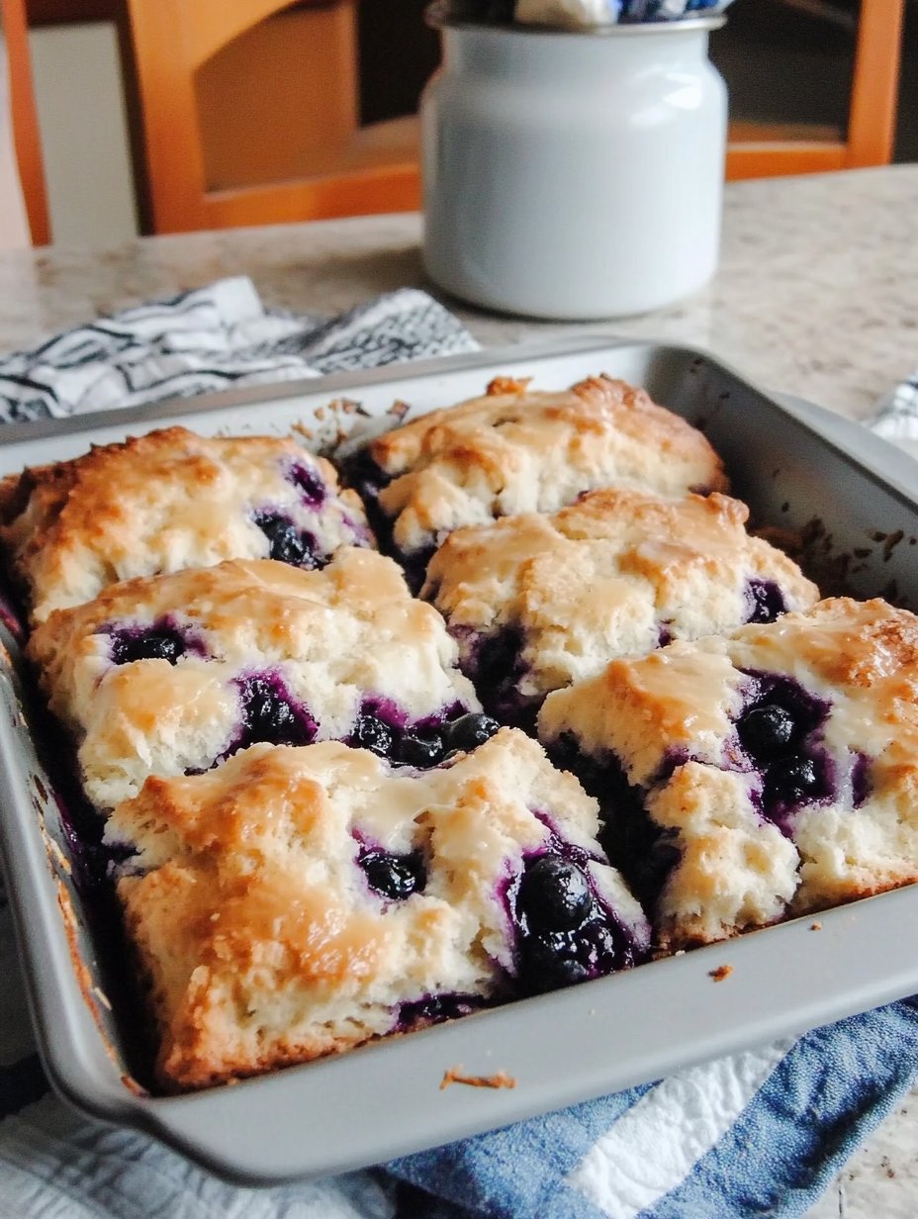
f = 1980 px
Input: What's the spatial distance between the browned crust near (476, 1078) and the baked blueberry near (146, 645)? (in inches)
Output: 5.2 inches
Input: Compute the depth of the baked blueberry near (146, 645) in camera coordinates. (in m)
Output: 0.390 meters
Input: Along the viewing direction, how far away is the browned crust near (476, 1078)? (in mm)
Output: 292 millimeters
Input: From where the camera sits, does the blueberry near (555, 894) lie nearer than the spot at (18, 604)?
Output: yes
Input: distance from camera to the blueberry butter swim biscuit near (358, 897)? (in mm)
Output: 329 millimeters
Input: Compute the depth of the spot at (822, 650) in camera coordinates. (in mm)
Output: 380 millimeters
